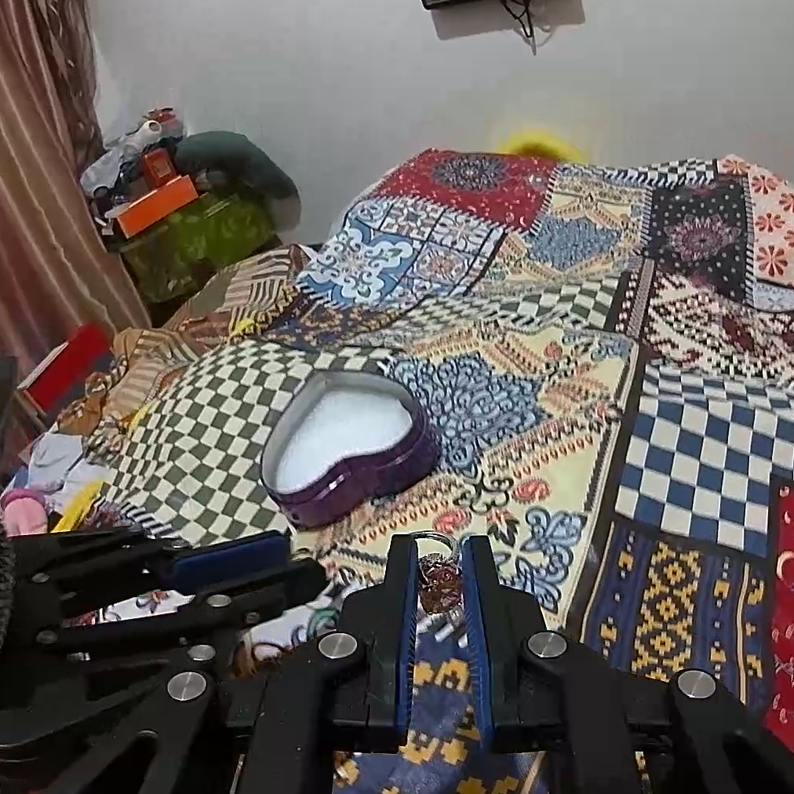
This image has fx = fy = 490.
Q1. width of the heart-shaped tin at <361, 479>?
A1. 10.1 cm

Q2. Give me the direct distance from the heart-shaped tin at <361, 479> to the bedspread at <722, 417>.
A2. 20.2 cm

